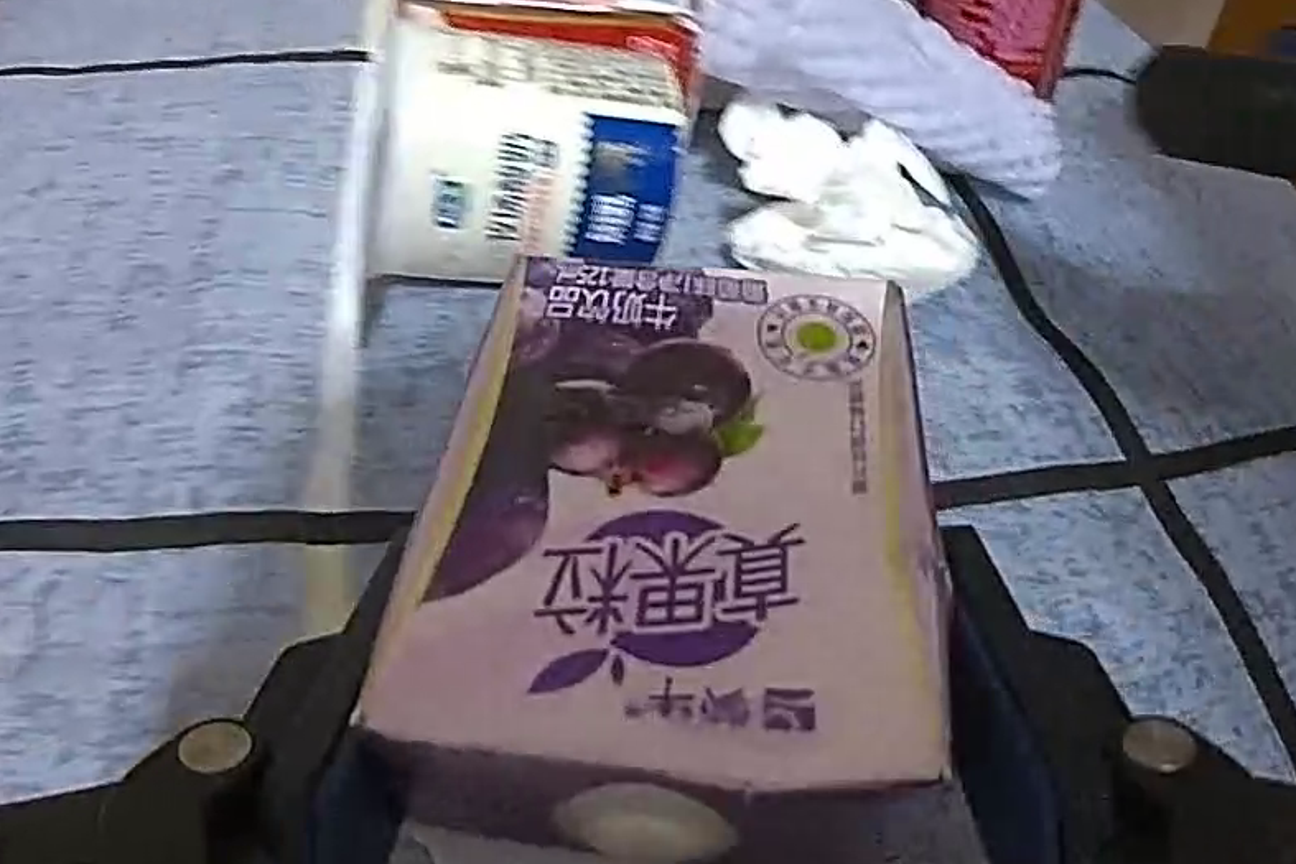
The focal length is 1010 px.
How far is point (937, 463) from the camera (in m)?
0.19
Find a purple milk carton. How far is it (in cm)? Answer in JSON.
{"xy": [671, 552], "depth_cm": 9.4}
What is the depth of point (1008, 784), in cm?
7.6
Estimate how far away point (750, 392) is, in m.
0.11
